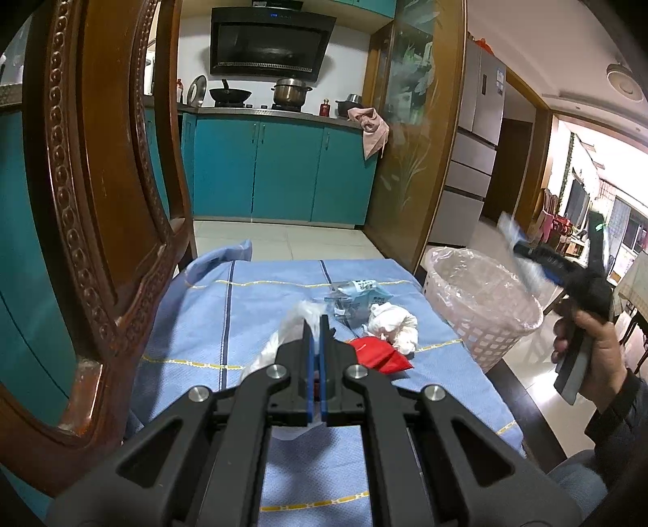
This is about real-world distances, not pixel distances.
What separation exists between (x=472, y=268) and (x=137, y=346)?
62.4 centimetres

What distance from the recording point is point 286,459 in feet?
0.54

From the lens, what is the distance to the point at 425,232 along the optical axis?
1.18 metres

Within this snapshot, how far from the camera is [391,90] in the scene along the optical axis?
1.43 m

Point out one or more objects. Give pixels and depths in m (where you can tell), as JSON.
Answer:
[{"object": "crumpled white tissue", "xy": [395, 324], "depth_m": 0.273}, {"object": "worktop", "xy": [251, 324], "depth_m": 0.307}, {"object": "thin white plastic bag", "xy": [284, 337]}, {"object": "carton", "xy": [531, 273]}, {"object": "clear packet", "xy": [352, 300]}, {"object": "bin", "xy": [484, 300]}]

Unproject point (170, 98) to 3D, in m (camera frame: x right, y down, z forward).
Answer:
(-0.201, -0.228, 0.251)

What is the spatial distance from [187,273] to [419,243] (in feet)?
3.76

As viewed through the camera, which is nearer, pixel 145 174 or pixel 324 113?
pixel 145 174

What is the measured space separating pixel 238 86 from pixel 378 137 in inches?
46.24

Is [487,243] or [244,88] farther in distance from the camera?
[487,243]

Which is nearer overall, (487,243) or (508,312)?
(508,312)

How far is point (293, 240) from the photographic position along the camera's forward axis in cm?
157.2

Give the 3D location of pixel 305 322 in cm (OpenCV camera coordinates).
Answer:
(-0.4, 3.0, 12.0)

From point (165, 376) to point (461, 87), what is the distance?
4.595ft

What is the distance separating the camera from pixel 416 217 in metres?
1.23

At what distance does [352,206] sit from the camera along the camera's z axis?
5.824 feet

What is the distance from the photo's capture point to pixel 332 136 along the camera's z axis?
149.3cm

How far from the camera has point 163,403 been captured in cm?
18.0
